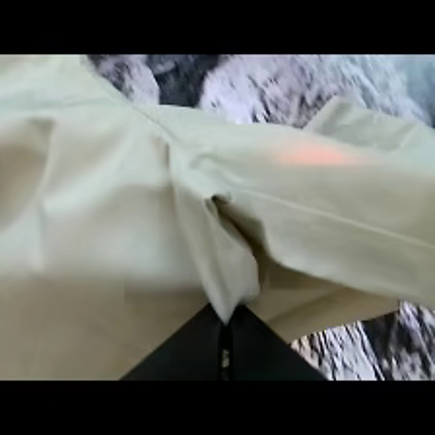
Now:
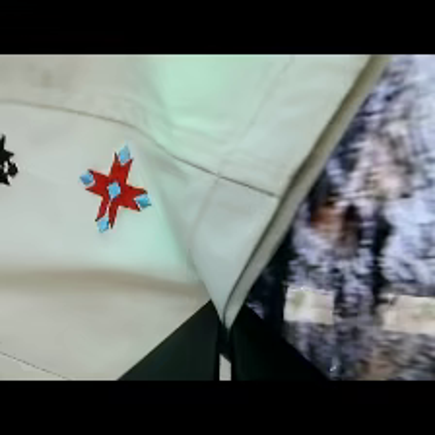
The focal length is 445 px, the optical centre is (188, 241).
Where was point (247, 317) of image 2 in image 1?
on the gripper
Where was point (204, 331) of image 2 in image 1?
on the gripper
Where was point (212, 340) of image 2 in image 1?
on the gripper
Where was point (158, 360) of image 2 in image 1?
on the gripper
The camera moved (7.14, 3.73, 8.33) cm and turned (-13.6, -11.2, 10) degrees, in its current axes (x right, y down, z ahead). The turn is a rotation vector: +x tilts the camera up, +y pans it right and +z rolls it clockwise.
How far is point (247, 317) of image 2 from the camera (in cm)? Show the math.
Same point in image 1: it moves with the camera, so can't triangulate
Depth by eye ~ 14.2 cm
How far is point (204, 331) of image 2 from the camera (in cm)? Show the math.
Same point in image 1: it moves with the camera, so can't triangulate
Depth by eye ~ 13.1 cm
